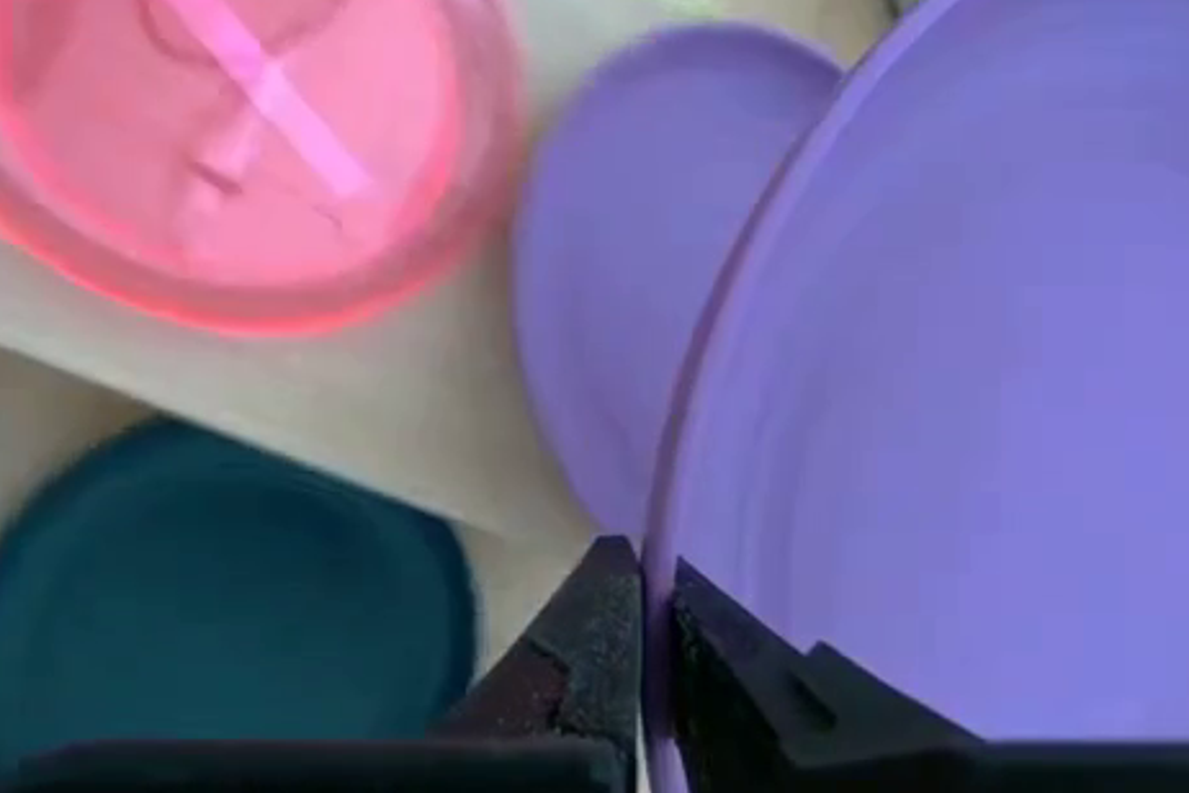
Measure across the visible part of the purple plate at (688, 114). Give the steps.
True span ~ 13.6 cm
Opposite edges: (547, 437), (728, 24)
Apparent span = sqrt((728 - 547)**2 + (437 - 24)**2) = 451 px
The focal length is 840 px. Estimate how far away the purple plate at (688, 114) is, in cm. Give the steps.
Depth = focal length * true span / apparent span = 840 * 13.6 / 451 = 25.3 cm
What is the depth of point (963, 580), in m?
0.137
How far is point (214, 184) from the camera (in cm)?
21.8
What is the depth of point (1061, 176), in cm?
12.7
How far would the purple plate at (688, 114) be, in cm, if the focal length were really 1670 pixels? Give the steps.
Depth = focal length * true span / apparent span = 1670 * 13.6 / 451 = 50.4 cm
